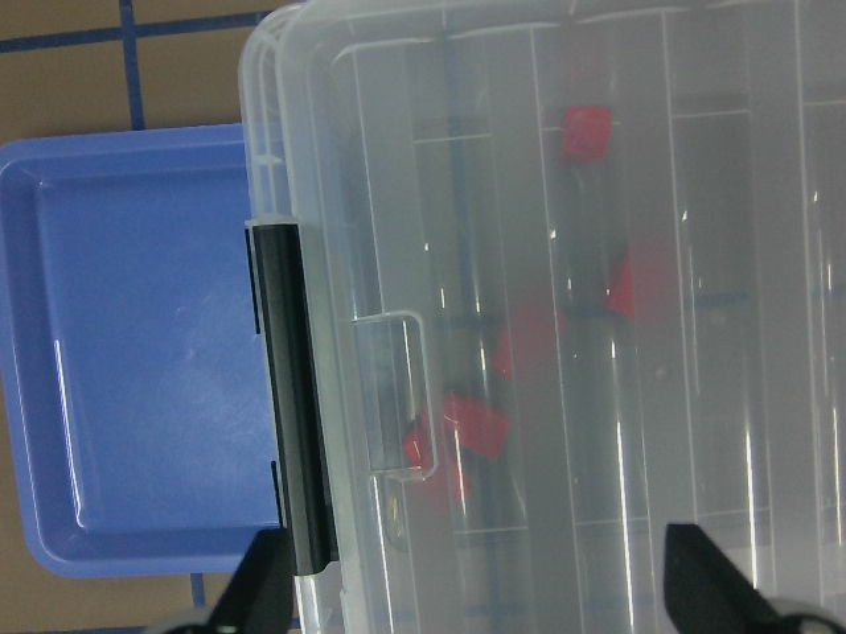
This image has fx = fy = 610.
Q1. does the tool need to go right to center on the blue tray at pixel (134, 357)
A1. No.

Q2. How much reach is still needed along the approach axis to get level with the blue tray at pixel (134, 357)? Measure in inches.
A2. 12.5

